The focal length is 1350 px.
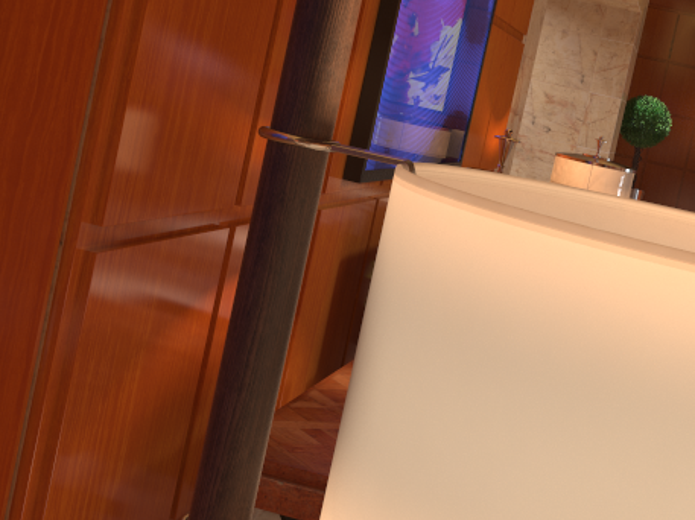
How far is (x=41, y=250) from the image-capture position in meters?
2.51

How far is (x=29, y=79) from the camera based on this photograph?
2.49 metres

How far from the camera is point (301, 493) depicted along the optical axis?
2.95 metres

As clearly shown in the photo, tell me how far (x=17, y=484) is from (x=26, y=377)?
0.69 ft

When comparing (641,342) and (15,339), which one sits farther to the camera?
(15,339)

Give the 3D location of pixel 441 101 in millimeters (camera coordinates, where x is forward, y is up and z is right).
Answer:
(5340, 634, 375)

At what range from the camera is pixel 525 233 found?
0.51 m

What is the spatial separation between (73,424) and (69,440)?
30 millimetres

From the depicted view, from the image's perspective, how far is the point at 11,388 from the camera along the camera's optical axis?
255 cm

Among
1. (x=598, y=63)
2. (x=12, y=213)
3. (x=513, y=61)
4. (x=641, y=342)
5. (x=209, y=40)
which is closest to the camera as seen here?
(x=641, y=342)

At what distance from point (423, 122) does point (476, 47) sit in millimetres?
930

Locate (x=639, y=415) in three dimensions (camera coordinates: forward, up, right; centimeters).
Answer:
(49, -6, 11)

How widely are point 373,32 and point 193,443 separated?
1469 millimetres

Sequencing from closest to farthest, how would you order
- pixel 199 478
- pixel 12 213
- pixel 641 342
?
1. pixel 641 342
2. pixel 199 478
3. pixel 12 213

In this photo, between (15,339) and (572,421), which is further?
(15,339)

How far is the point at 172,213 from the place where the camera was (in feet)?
9.51

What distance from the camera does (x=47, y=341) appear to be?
2555mm

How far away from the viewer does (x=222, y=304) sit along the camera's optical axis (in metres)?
3.39

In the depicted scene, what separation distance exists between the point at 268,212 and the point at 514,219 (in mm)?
160

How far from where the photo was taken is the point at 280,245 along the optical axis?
637 mm

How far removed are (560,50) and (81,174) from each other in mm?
12344

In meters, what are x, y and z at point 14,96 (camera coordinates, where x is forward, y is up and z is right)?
(2.50, 0.30, -0.60)

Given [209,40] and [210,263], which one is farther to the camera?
[210,263]
